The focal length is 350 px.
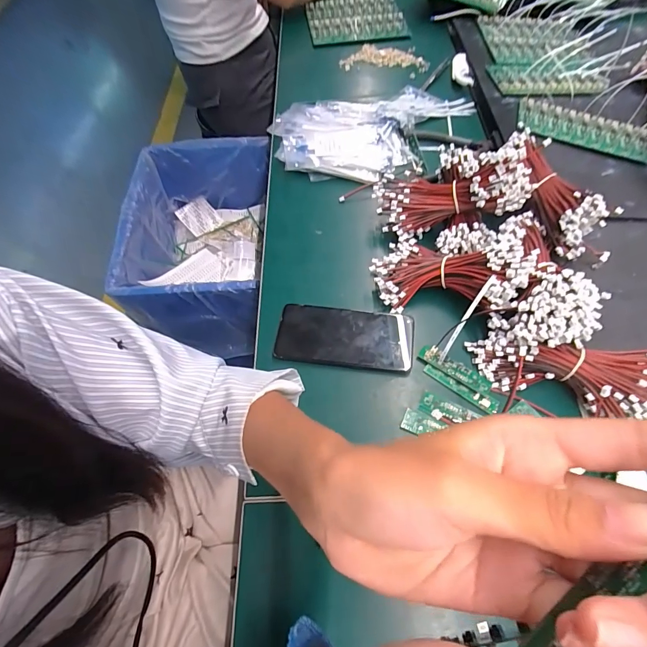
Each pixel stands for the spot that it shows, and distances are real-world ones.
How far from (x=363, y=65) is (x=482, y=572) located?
0.782 meters

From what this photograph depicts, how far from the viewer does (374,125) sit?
1.809ft

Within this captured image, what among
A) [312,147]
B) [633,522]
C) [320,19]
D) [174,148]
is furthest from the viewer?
[174,148]

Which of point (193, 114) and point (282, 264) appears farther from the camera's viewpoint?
point (193, 114)

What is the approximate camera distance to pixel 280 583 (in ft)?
0.973

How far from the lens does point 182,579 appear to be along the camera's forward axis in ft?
1.380

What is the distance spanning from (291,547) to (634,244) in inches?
21.43

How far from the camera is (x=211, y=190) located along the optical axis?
88.8 centimetres

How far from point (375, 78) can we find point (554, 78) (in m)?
0.294

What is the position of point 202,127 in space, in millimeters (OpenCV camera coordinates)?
(-329, -537, 1021)

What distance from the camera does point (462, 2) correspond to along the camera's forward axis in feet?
2.235

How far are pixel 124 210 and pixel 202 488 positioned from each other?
21.68 inches

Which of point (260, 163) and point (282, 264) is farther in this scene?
point (260, 163)

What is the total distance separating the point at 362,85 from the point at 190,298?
18.95 inches

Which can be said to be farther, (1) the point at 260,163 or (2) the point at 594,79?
(1) the point at 260,163

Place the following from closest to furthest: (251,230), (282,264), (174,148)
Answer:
1. (282,264)
2. (174,148)
3. (251,230)

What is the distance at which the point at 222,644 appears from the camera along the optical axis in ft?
1.257

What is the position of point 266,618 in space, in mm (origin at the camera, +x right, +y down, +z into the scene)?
(-46, 240, 281)

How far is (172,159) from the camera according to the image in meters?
0.823

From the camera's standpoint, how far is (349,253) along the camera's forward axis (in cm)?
48.3

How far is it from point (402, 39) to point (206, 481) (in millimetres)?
851

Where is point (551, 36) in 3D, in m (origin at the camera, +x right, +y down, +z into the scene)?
(0.409, -0.509, 0.628)

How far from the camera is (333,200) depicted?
1.678ft
